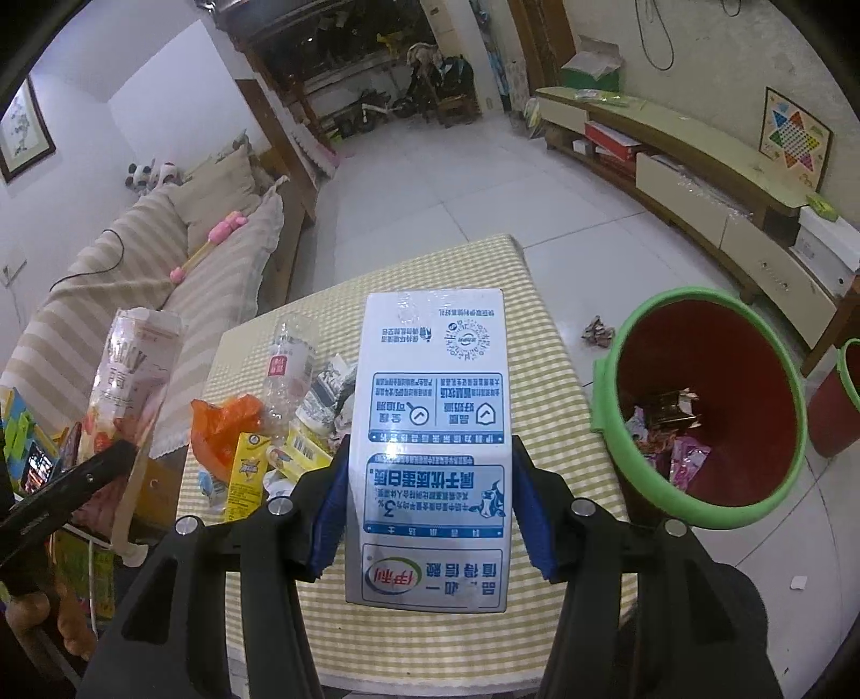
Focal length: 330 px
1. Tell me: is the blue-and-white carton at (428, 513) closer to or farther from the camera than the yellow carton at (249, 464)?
closer
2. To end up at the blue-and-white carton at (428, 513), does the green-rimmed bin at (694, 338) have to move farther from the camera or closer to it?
closer
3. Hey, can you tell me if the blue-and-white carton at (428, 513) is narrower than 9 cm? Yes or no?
yes
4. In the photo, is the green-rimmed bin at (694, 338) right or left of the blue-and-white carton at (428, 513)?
right
